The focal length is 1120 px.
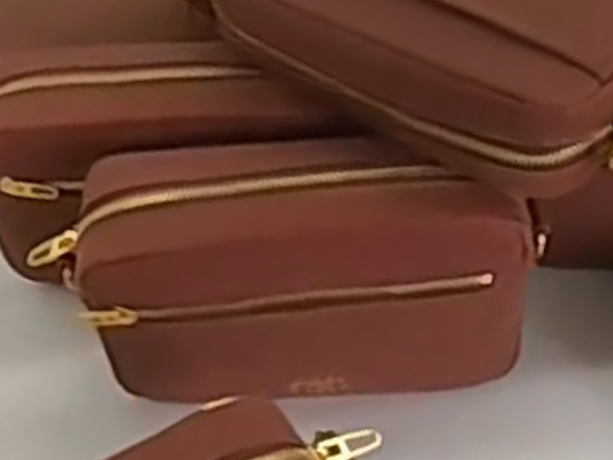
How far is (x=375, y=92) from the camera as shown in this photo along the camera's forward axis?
1.471 feet

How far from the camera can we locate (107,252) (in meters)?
0.458

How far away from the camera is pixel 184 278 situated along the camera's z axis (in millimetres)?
455

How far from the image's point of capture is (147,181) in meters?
0.469

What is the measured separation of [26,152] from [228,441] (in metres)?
0.190

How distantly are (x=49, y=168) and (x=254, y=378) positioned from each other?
13.4 cm

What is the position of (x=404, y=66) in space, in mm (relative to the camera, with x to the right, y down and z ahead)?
(39, -65, 442)

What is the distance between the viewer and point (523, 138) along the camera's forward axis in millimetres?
419

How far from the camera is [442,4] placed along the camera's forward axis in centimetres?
44.3

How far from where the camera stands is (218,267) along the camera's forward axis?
0.452 meters

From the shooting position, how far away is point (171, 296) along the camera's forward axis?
1.503 feet

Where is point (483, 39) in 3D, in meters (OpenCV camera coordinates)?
(0.068, -0.074, 0.434)

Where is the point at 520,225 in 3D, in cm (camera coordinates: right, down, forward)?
(8.6, -0.2, 45.3)

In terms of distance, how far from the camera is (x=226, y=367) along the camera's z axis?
19.10 inches

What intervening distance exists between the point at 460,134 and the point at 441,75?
2.5 centimetres
